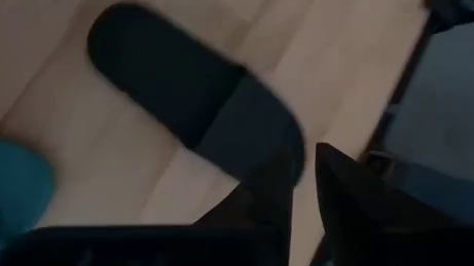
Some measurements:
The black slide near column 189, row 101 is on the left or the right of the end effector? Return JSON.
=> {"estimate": "left"}
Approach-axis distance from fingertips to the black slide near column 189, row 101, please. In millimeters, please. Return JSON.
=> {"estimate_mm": 193}
